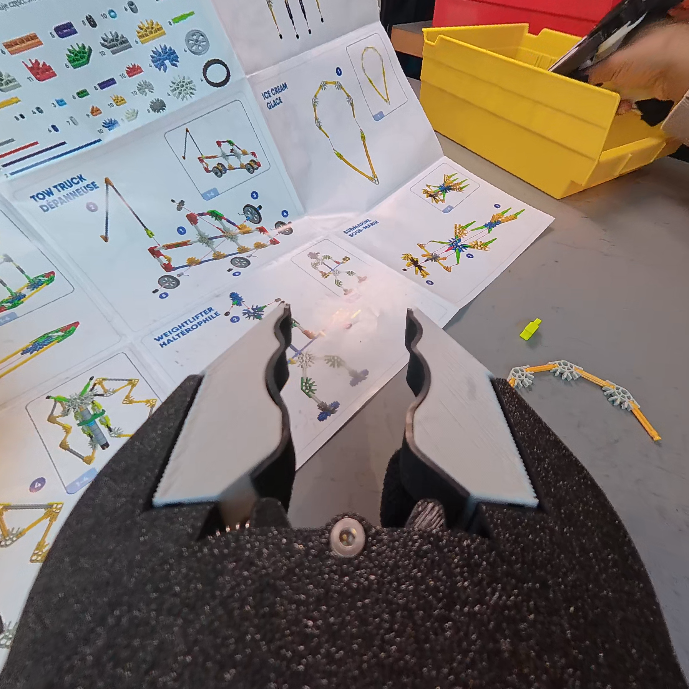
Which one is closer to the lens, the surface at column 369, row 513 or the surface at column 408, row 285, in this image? The surface at column 369, row 513.
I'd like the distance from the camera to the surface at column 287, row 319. 13.0 centimeters.
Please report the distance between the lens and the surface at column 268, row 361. 10.0 centimeters.
